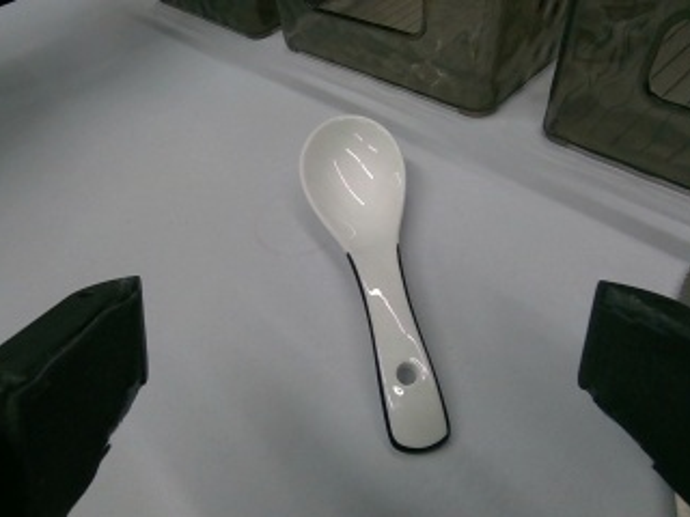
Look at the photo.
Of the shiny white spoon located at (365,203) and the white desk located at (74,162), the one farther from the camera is the white desk.
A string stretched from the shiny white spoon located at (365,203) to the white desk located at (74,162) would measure 172 mm.
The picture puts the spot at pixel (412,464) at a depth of 130 mm.
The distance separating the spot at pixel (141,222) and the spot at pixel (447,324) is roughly 143 mm.
